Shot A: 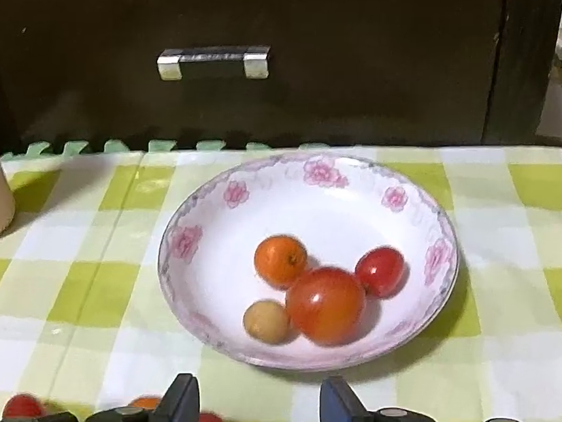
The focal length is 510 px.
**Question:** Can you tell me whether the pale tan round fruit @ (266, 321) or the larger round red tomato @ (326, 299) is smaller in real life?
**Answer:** pale tan round fruit

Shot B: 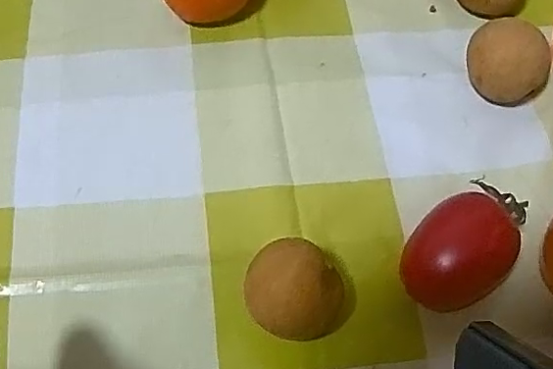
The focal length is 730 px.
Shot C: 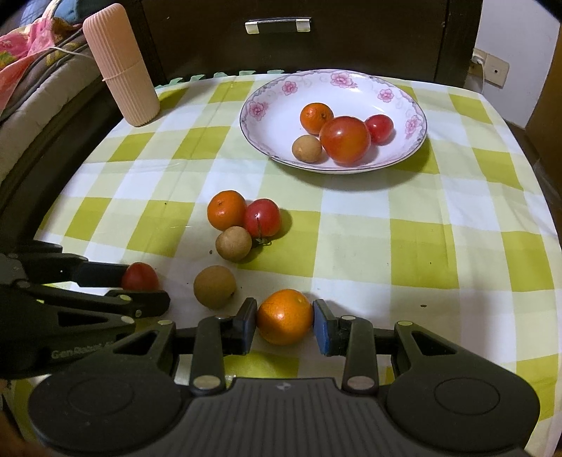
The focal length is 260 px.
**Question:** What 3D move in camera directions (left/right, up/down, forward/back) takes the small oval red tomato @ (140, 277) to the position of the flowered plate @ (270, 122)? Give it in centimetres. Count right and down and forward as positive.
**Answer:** [8.7, -14.8, 8.8]

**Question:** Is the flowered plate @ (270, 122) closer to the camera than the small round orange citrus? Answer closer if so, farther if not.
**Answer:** farther

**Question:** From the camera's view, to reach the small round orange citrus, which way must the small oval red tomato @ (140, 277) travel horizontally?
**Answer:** right

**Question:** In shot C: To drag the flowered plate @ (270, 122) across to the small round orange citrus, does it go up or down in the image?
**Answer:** down

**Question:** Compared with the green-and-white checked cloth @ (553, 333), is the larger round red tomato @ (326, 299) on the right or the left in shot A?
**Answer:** left

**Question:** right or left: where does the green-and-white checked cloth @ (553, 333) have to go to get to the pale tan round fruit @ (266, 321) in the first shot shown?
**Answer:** left

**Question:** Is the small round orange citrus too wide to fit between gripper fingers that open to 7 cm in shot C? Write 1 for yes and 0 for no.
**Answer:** 0

